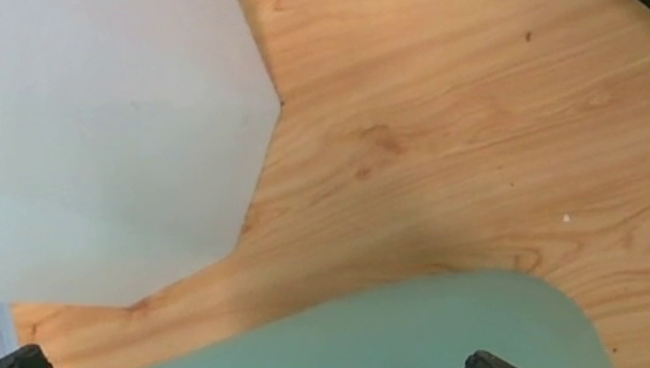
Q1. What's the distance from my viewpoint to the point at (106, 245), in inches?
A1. 12.5 in

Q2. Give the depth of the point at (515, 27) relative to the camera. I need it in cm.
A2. 35.8 cm

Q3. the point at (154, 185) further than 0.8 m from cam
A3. no

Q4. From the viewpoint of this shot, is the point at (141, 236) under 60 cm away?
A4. yes

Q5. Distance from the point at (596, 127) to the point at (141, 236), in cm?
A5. 21.6 cm

